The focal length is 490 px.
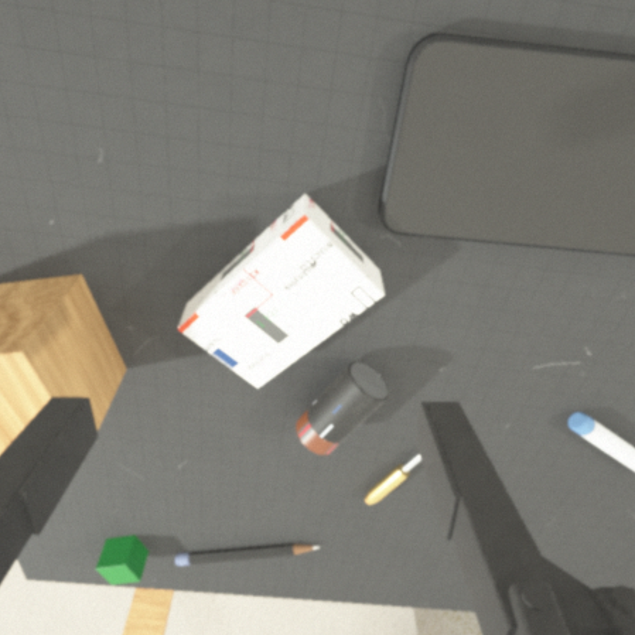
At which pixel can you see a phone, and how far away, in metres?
(548, 149), 0.190 metres

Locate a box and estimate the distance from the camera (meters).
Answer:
[282, 294], 0.208 meters

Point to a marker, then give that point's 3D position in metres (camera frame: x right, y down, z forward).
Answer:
(614, 446), at (0.171, 0.074, 0.282)

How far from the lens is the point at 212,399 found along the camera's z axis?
27.4cm

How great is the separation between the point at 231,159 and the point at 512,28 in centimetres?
11.0

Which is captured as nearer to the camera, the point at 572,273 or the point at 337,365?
the point at 572,273

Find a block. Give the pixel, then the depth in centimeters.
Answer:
(10, 361), 18.2 centimeters

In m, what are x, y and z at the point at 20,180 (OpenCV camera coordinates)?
(-0.123, -0.057, 0.203)

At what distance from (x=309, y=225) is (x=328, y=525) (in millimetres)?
242

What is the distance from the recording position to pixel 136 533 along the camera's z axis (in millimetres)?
352

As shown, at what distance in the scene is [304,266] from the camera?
0.200m

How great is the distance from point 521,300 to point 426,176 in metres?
0.084

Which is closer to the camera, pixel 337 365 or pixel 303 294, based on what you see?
pixel 303 294

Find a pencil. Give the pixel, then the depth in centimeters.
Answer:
(242, 553), 35.6 centimeters

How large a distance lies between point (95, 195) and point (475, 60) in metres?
0.156

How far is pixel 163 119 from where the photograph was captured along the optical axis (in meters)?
0.190

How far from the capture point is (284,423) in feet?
0.937

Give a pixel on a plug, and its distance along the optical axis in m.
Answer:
(391, 481), 0.304 m

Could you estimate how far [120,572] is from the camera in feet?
1.108

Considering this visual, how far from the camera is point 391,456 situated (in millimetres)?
302

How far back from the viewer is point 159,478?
0.315 meters

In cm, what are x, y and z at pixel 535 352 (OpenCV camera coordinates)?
(11.3, 1.9, 25.6)

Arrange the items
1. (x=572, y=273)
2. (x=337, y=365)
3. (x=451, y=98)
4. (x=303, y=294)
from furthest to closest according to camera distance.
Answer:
(x=337, y=365) > (x=572, y=273) > (x=303, y=294) > (x=451, y=98)
